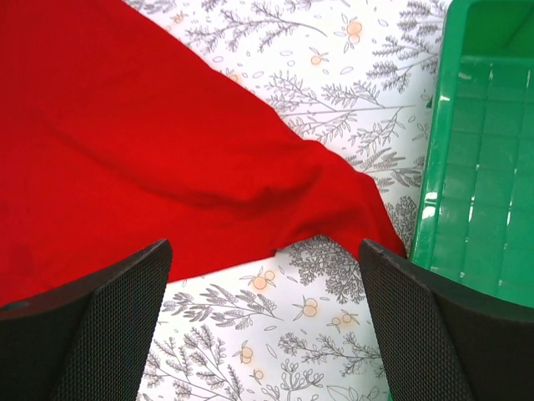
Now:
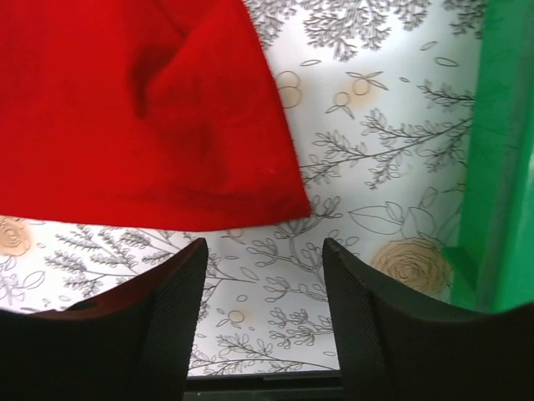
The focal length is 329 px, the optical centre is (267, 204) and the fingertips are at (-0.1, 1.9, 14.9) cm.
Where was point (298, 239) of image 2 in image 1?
[293, 393]
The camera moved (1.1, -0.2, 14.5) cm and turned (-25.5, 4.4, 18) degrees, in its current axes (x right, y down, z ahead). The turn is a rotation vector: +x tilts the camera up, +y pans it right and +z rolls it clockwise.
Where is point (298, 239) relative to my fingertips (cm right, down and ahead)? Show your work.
Match in image 1: (293, 393)
Lens distortion: small
With the camera's turn undone = (293, 393) rotated by (25.5, -4.4, -18) degrees = (294, 220)
Shift in y = 220 − 239 = -19 px
Pixels from centre = 220 − 204 = 16 px
Depth = (focal length × move down − pixels from centre × move ahead) / shift = (329 × (-0.2) − 16 × 14.5) / (-19) = (-65.8 − 232) / (-19) = -297.8 / (-19) = 15.7 cm
Right of the camera = (x − centre x) × depth / focal length = (298 − 267) × 15.7 / 329 = 1.5 cm
Down from the camera = (y − centre y) × depth / focal length = (239 − 204) × 15.7 / 329 = 1.7 cm
From the fingertips = (right, down, depth) − fingertips = (1.5, 1.7, 15.7) − (-0.1, 1.9, 14.9) = (1.6, -0.2, 0.8) cm
Is that point where the fingertips would close? maybe
